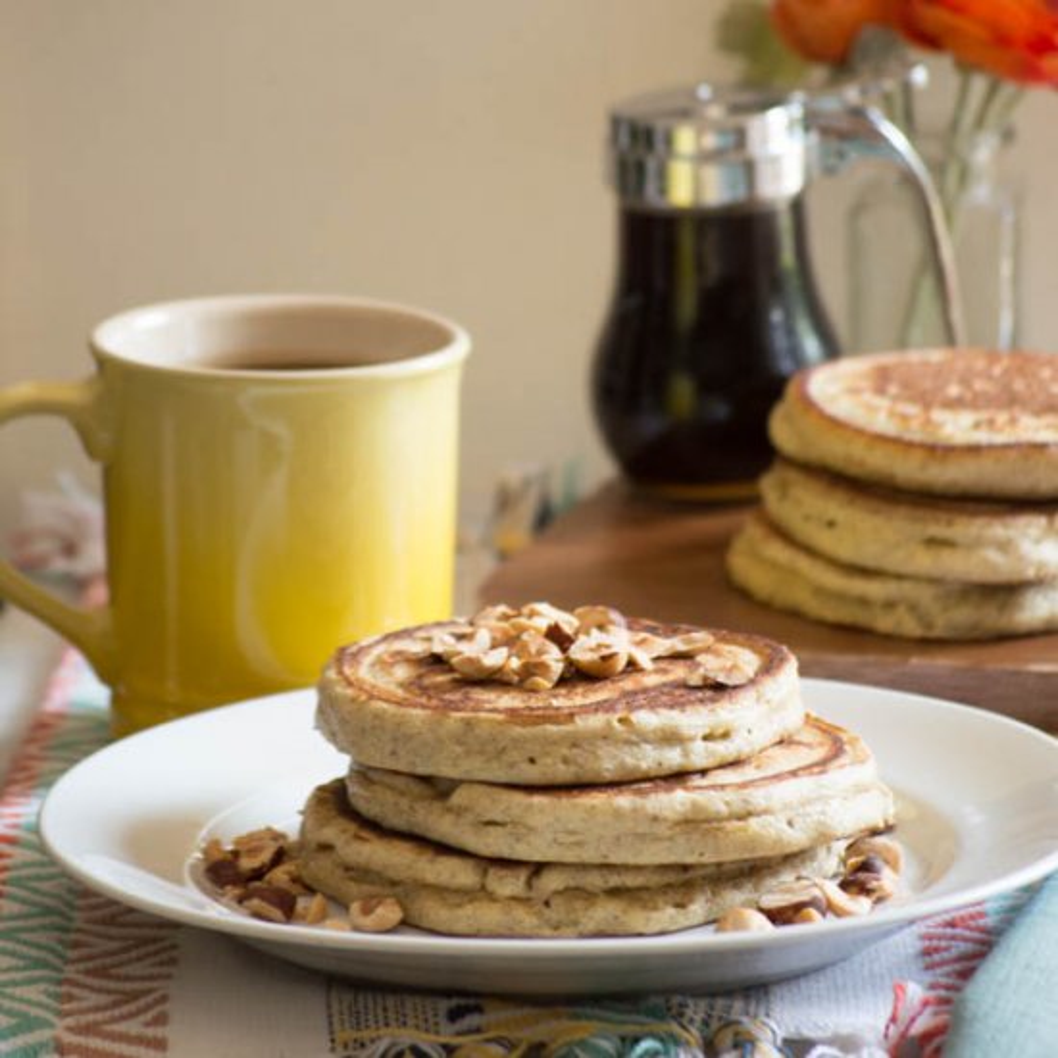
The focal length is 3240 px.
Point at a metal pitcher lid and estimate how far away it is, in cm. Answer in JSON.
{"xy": [710, 147], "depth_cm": 99.8}
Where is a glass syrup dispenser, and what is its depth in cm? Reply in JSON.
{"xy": [724, 274], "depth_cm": 102.4}
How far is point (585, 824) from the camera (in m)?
0.667
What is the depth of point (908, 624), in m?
0.878
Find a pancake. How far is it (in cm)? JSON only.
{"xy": [526, 887], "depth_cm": 67.4}
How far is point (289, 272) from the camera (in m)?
1.256
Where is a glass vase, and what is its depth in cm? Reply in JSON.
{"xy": [906, 252], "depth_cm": 110.2}
